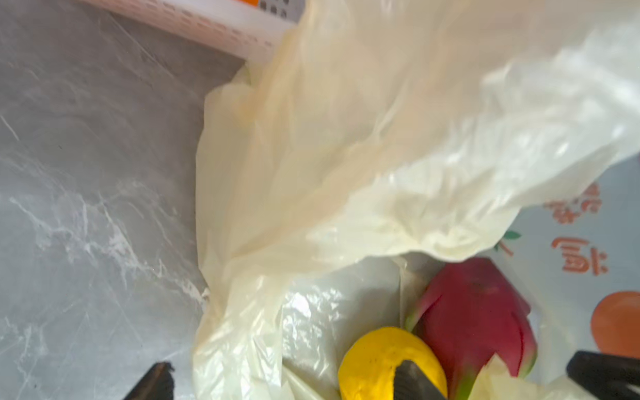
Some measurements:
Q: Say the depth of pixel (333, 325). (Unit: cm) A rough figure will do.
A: 30cm
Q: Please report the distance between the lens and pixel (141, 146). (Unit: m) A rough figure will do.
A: 0.24m
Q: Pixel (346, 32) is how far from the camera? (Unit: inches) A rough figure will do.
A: 4in
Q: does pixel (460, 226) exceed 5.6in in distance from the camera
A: No
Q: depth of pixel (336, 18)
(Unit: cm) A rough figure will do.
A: 11cm
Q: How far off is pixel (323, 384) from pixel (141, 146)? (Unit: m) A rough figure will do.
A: 0.23m
